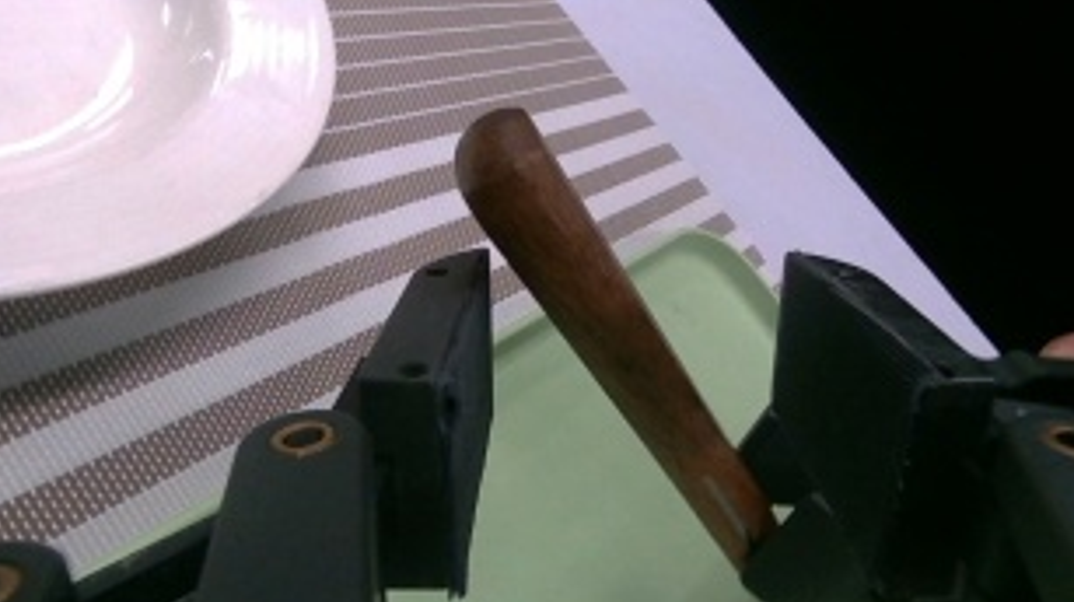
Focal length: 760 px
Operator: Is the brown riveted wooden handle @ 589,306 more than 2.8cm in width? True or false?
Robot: false
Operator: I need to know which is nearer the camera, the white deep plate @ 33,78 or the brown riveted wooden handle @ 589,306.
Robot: the brown riveted wooden handle
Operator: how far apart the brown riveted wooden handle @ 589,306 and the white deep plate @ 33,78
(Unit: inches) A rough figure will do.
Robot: about 7in
